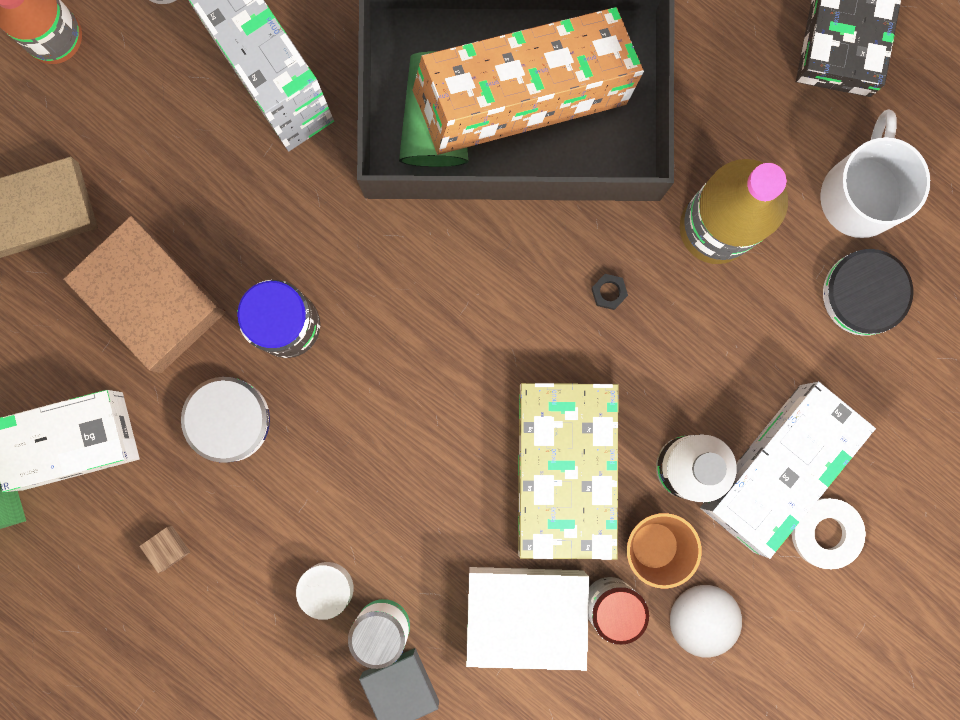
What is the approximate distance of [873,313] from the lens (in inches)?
66.69

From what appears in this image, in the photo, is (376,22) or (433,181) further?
(376,22)

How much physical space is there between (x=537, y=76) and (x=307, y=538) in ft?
1.68

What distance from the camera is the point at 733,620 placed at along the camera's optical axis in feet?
5.42

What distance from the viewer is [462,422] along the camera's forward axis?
1.72 meters

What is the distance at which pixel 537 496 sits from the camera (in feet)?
5.41

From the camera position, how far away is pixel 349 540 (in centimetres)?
171.5

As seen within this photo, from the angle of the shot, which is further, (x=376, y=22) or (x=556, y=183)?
(x=376, y=22)

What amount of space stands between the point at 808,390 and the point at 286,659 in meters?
0.58

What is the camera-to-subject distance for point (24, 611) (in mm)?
1709

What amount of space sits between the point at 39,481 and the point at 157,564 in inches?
5.58

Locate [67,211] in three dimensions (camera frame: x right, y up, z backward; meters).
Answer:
(-0.410, 0.148, -1.694)

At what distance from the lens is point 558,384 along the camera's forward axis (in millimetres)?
1653

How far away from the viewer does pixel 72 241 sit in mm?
1729

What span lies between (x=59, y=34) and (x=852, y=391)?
0.86 metres

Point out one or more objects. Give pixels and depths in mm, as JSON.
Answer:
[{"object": "bottle", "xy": [734, 210], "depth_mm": 1509}, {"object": "nut", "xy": [620, 287], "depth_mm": 1712}]

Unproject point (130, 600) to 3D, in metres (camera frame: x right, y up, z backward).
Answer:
(-0.351, -0.241, -1.710)
